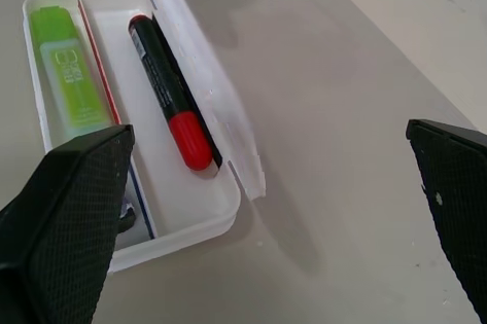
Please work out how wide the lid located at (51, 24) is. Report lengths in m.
A gripper closing on the lid located at (51, 24) needs an opening of about 0.026 m.
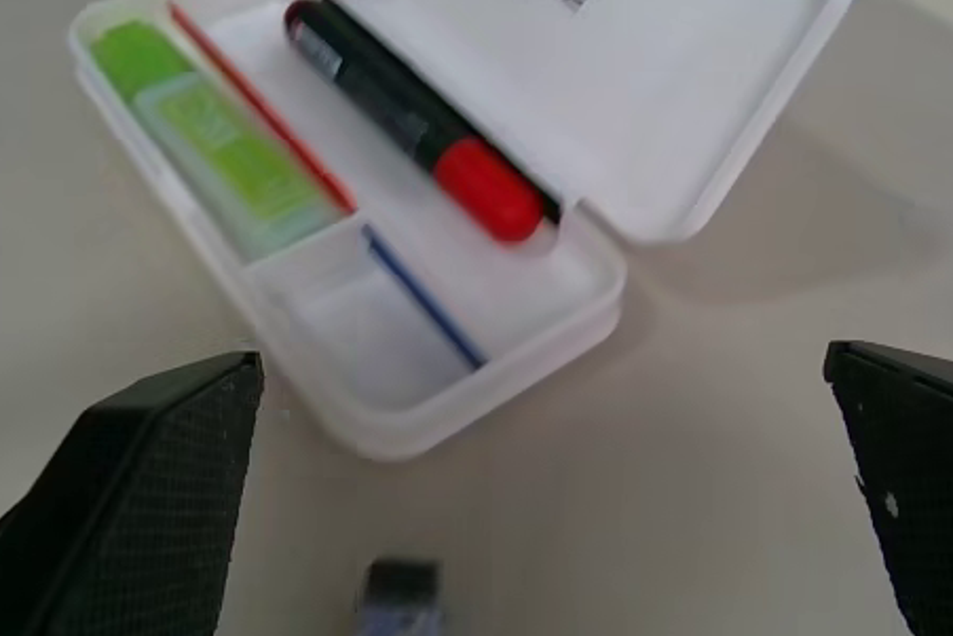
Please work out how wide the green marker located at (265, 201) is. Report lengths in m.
A gripper closing on the green marker located at (265, 201) needs an opening of about 0.027 m.
